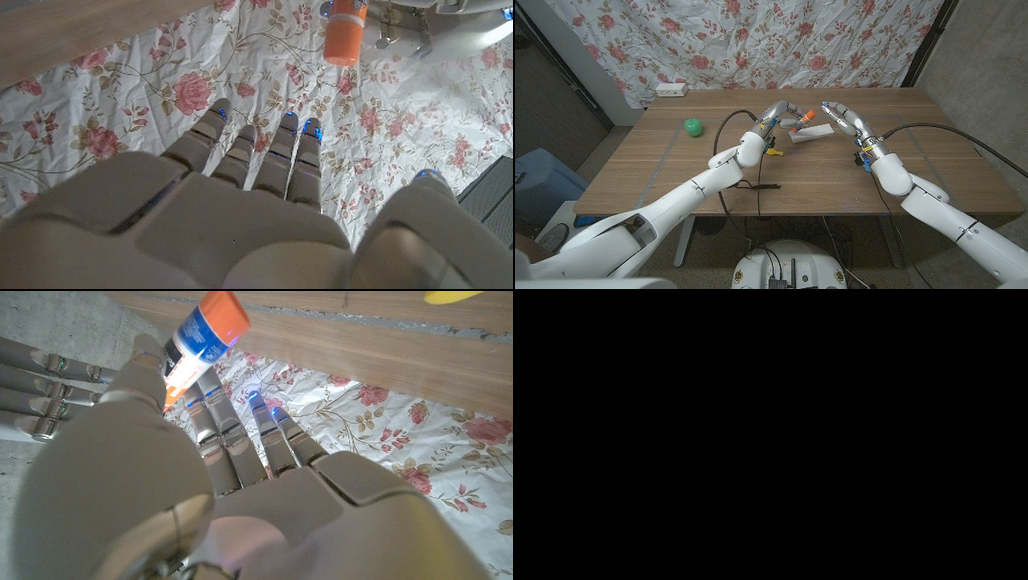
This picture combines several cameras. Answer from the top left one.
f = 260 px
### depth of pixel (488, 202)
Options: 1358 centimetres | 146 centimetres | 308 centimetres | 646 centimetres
146 centimetres

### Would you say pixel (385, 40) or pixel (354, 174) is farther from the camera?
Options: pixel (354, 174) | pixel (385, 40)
pixel (354, 174)

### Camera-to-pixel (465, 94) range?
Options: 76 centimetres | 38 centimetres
76 centimetres

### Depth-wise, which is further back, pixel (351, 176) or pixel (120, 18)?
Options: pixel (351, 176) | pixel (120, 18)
pixel (351, 176)

